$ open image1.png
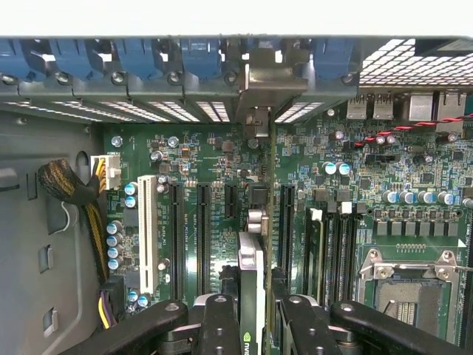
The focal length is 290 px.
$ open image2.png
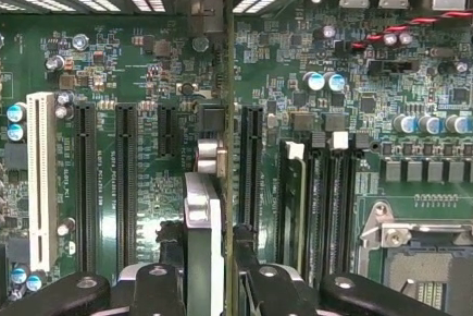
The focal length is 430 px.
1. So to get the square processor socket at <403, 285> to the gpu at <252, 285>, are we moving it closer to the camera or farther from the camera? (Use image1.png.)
Closer.
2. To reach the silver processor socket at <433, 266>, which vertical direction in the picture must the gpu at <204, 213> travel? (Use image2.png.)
Down.
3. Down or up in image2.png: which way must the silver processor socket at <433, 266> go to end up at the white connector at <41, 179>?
Up.
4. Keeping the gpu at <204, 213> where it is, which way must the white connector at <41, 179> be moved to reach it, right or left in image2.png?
Right.
